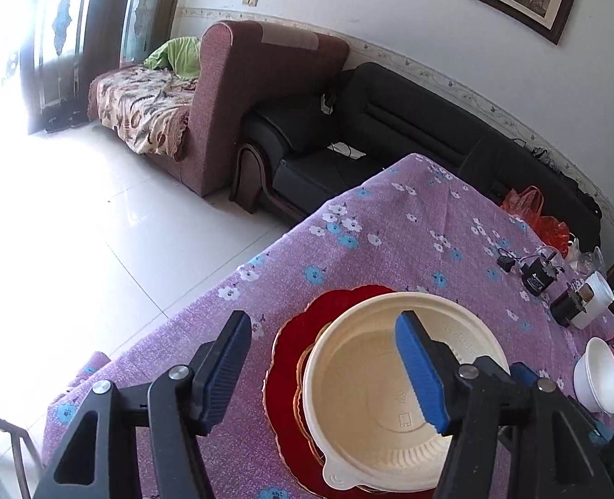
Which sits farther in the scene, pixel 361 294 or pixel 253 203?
pixel 253 203

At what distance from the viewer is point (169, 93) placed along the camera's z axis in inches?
57.28

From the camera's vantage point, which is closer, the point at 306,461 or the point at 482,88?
the point at 306,461

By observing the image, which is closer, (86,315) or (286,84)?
(86,315)

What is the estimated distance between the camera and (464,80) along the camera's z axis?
126.9cm

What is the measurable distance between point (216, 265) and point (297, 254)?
39.25 inches

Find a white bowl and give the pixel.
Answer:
[599,374]

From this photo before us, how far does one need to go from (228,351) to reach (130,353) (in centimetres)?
16.3

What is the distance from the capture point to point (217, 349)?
0.09 m

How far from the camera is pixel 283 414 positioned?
161 millimetres

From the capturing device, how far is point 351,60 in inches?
61.81

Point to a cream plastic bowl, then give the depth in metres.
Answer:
[384,395], 0.191 metres

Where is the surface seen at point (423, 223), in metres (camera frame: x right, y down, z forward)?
(0.196, -0.043, 0.449)

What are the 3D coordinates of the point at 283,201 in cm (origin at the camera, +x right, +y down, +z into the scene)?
(-11.4, -22.8, 133.3)

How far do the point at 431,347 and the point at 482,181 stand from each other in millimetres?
1485

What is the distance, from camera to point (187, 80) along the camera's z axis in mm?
1685

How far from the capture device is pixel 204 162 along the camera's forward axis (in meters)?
1.27

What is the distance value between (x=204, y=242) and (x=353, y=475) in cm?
128.6

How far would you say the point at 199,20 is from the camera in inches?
76.66
